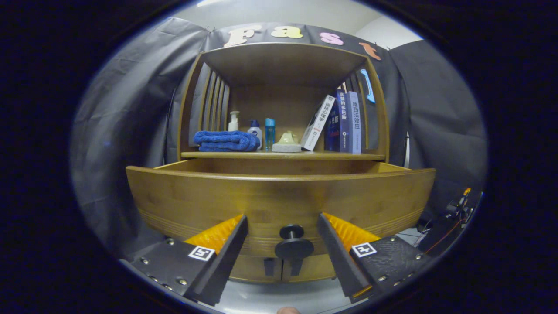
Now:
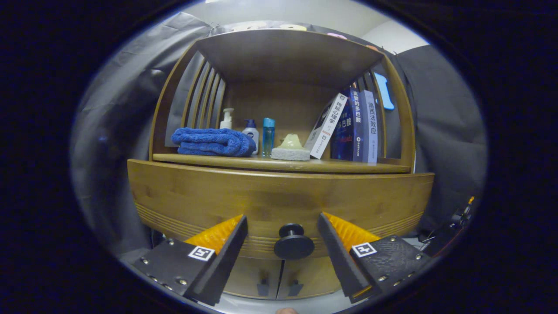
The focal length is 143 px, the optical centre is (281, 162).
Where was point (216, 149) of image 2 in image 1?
[231, 146]
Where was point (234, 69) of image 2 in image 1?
[236, 75]
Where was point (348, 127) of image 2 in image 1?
[336, 123]
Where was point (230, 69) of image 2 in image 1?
[232, 76]
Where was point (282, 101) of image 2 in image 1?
[280, 102]
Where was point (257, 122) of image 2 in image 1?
[260, 122]
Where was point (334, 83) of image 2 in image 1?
[326, 83]
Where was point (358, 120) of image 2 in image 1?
[344, 117]
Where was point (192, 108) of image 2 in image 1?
[205, 113]
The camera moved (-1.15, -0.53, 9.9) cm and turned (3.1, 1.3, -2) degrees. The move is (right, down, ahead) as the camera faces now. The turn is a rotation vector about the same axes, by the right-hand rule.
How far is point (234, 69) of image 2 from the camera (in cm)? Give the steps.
Same point in image 1: (236, 75)
Lens distortion: too large to triangulate
Depth by eye ~ 41.0 cm
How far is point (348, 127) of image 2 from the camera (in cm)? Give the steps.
Same point in image 1: (336, 123)
Lens distortion: too large to triangulate
Depth by eye ~ 39.9 cm
